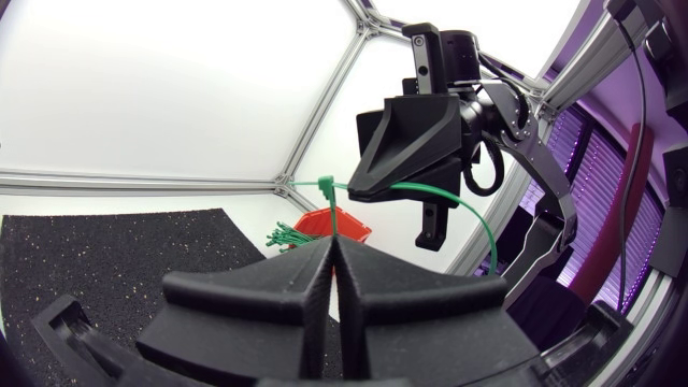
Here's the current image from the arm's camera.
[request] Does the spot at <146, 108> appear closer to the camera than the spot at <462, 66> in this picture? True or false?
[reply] false
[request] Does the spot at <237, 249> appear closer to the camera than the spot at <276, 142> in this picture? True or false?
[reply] true
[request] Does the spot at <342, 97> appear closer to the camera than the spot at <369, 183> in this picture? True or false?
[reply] false
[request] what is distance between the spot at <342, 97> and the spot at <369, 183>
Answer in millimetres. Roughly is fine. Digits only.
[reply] 844
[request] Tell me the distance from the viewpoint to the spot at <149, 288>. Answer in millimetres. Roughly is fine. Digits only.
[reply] 275
